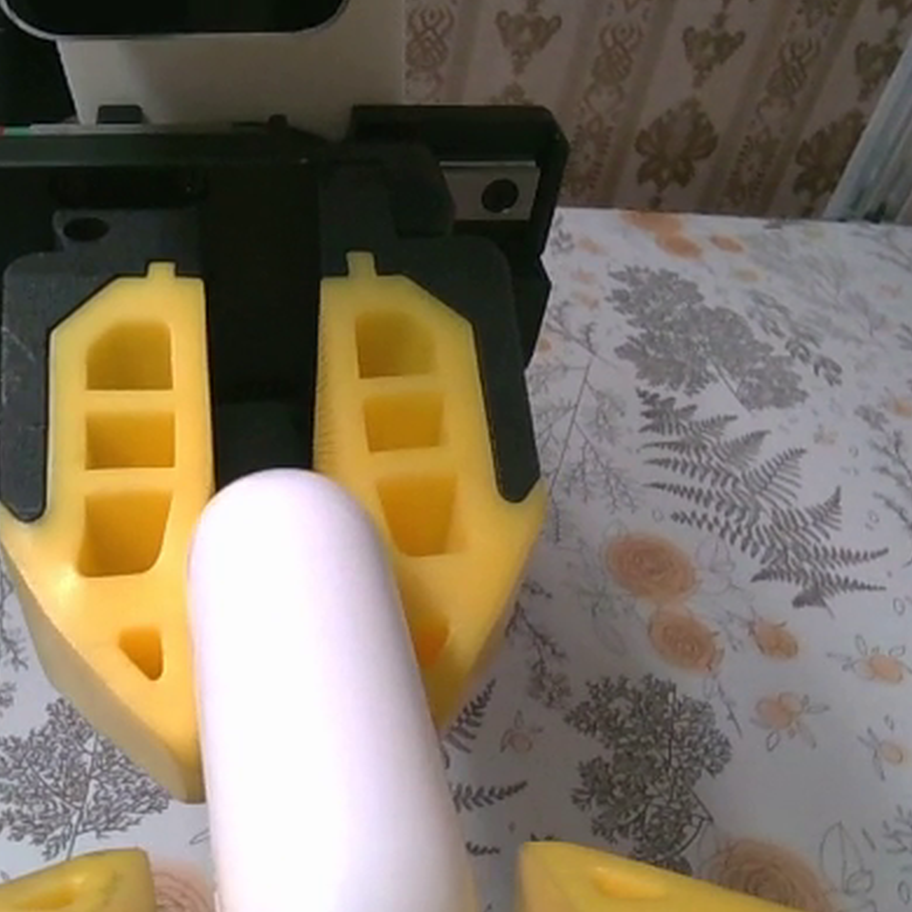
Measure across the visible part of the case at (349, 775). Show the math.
Real size ≈ 2.2 cm
Edges: (206, 790), (443, 766)
Size in pixels = √((443 − 206)² + (790 − 766)²) = 238 px
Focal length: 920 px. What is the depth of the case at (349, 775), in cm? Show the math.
Depth = focal length × real size / size in pixels = 920 × 2.2 / 238 = 8.5 cm
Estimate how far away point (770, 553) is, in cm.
40.8
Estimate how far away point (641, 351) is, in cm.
52.0
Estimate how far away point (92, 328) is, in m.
0.115
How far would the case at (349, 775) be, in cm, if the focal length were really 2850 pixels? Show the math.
Depth = focal length × real size / size in pixels = 2850 × 2.2 / 238 = 26.3 cm
